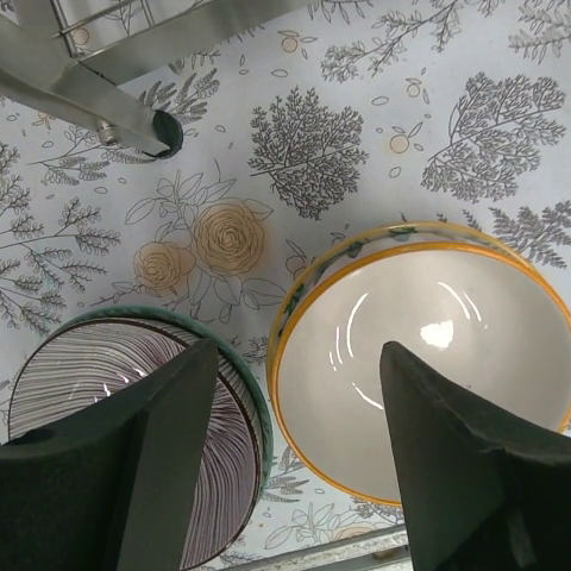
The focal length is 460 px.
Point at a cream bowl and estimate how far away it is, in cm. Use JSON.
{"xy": [468, 306], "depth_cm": 18.5}
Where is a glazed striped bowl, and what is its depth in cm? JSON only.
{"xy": [106, 350], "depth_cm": 21.4}
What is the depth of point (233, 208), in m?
0.239
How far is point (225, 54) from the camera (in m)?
0.228
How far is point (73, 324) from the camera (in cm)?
19.0
